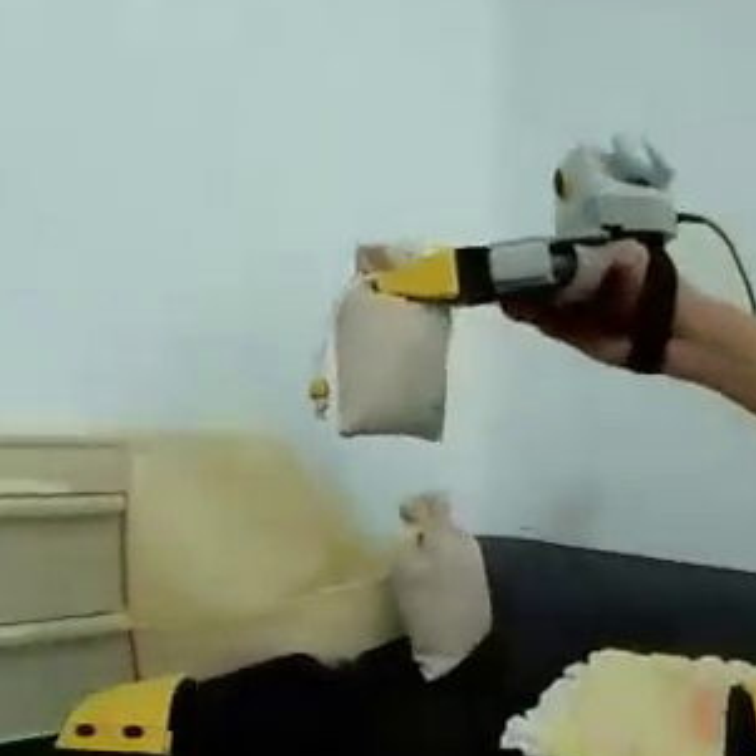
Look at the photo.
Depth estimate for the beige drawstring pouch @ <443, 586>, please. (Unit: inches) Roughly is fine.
13 inches
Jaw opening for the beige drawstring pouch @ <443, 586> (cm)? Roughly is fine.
6 centimeters
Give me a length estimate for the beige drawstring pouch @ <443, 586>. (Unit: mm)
116 millimeters
